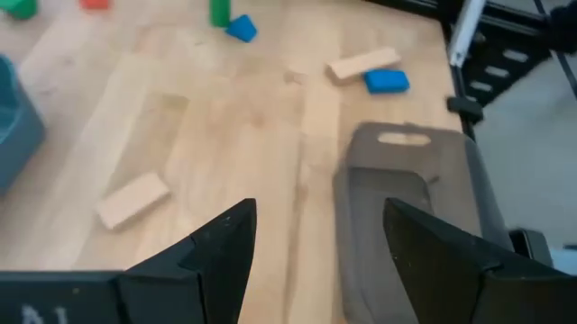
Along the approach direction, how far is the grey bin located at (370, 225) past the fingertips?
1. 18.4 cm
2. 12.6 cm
1.
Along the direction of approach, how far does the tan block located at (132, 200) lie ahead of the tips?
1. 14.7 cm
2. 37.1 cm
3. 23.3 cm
1.
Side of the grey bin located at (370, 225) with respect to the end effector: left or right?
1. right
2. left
1.
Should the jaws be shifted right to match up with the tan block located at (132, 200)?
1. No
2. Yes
1.
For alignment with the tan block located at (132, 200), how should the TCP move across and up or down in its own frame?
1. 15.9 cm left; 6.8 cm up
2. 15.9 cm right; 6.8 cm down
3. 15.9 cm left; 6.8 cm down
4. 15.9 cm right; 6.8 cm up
3.
